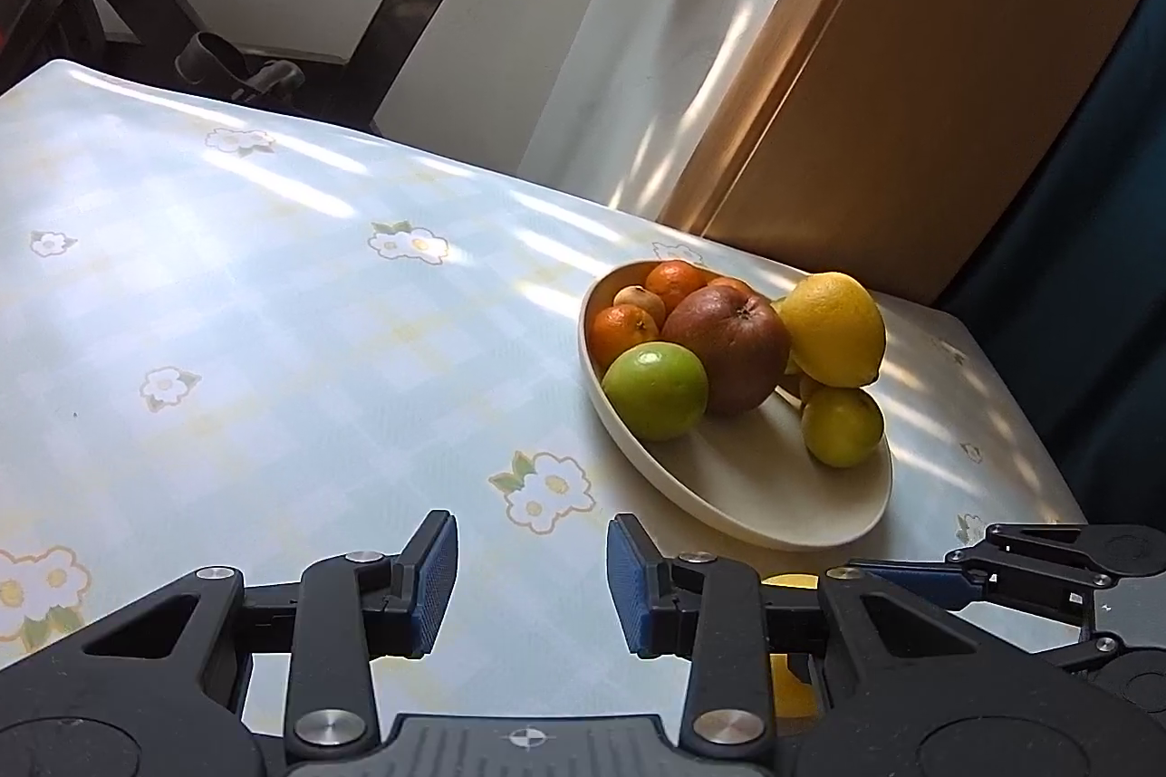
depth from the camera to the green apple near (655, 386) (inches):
11.6
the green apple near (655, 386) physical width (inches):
1.8
